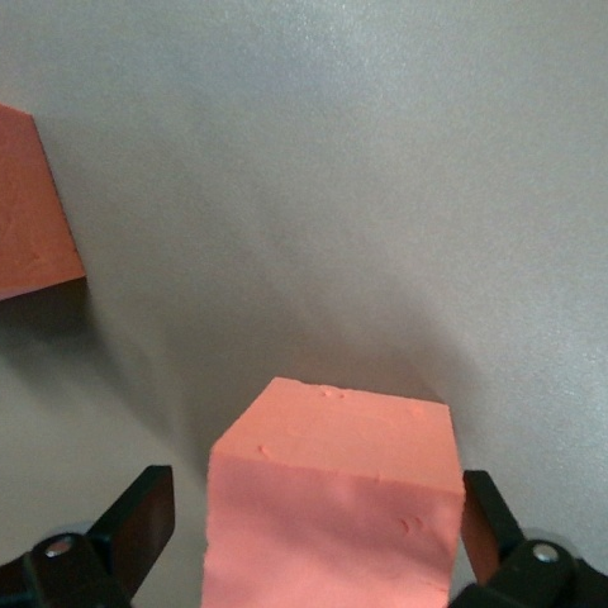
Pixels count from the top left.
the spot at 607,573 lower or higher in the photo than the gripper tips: lower
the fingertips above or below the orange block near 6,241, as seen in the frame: below
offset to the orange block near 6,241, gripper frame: left by 0.091 m, up by 0.084 m, back by 0.013 m
